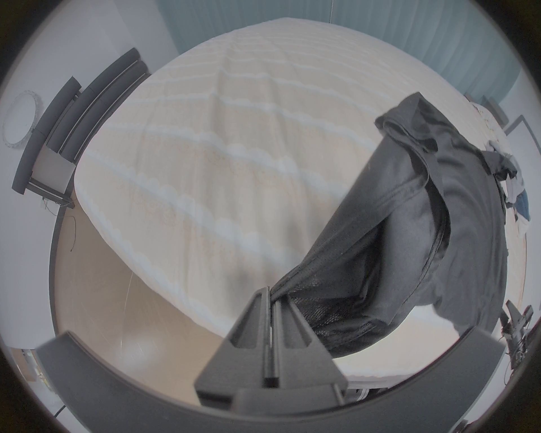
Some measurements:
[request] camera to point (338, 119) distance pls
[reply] Point (338, 119) appears at a camera distance of 14.3 centimetres.
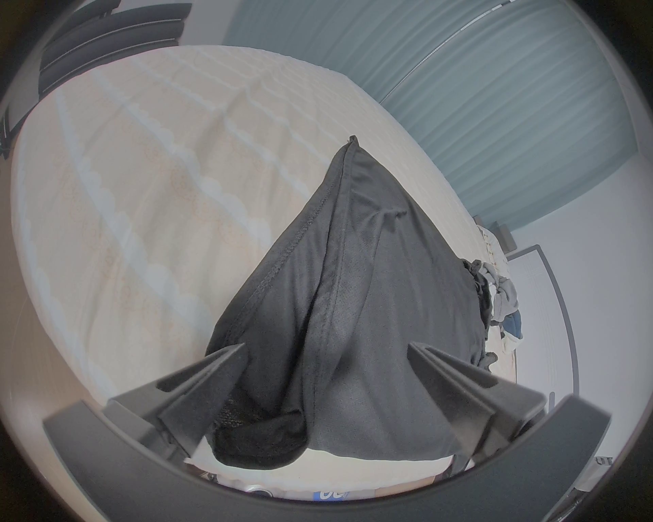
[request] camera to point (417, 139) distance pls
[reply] Point (417, 139) appears at a camera distance of 110.5 centimetres.
